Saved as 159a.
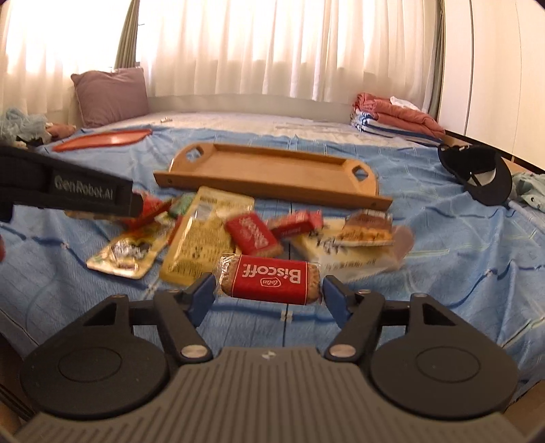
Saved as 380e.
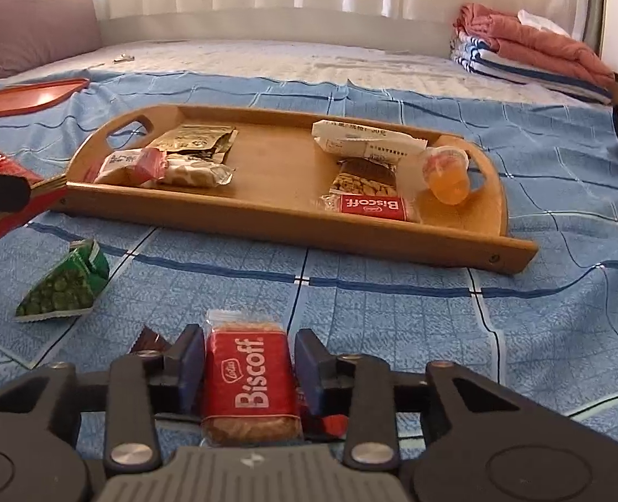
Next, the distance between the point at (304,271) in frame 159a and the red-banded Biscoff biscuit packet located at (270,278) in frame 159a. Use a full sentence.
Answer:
The direct distance between the point at (304,271) in frame 159a and the red-banded Biscoff biscuit packet located at (270,278) in frame 159a works out to 0.7 inches.
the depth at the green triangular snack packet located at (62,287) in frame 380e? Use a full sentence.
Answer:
The depth of the green triangular snack packet located at (62,287) in frame 380e is 7.2 inches.
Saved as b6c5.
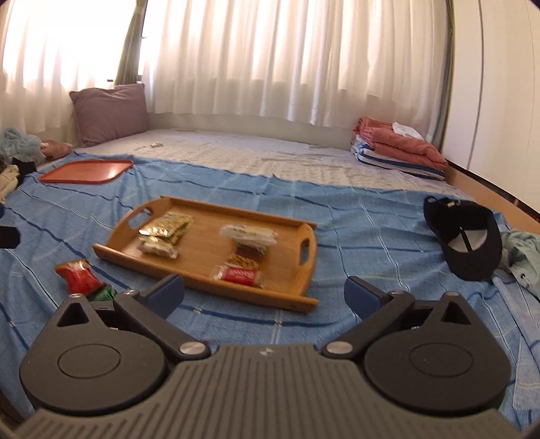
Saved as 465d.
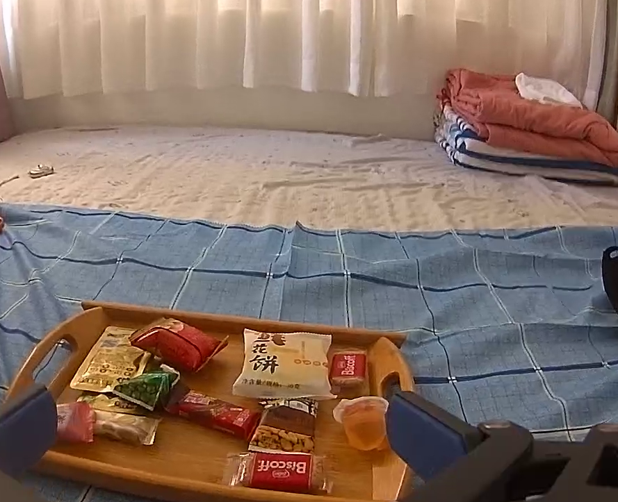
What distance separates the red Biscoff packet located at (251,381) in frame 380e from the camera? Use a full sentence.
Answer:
The distance between the lens and the red Biscoff packet located at (251,381) in frame 380e is 4.6 inches.
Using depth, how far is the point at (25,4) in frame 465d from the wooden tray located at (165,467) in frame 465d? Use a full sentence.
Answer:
The segment joining the point at (25,4) in frame 465d and the wooden tray located at (165,467) in frame 465d has a length of 70.3 inches.
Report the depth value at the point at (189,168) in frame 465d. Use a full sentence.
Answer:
The distance from the camera to the point at (189,168) in frame 465d is 49.0 inches.
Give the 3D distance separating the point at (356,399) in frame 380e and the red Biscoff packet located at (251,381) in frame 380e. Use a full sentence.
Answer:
A string stretched from the point at (356,399) in frame 380e to the red Biscoff packet located at (251,381) in frame 380e would measure 1.9 inches.
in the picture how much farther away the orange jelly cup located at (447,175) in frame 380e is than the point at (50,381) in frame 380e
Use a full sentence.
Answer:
Subtracting the depth of the point at (50,381) in frame 380e from that of the orange jelly cup located at (447,175) in frame 380e gives 9.7 inches.
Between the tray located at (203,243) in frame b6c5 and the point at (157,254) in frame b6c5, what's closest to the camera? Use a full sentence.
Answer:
Between the tray located at (203,243) in frame b6c5 and the point at (157,254) in frame b6c5, the one that comes first in depth is the point at (157,254) in frame b6c5.
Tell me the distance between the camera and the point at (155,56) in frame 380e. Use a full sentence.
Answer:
The scene depth at the point at (155,56) in frame 380e is 43.2 inches.
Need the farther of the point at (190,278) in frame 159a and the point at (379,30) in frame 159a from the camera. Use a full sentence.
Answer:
Of the point at (190,278) in frame 159a and the point at (379,30) in frame 159a, the camera is farther from the point at (379,30) in frame 159a.
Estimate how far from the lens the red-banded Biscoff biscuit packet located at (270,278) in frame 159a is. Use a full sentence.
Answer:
The red-banded Biscoff biscuit packet located at (270,278) in frame 159a is at a depth of 5.2 inches.
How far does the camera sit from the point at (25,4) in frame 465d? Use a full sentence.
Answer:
The camera is separated from the point at (25,4) in frame 465d by 59.4 inches.
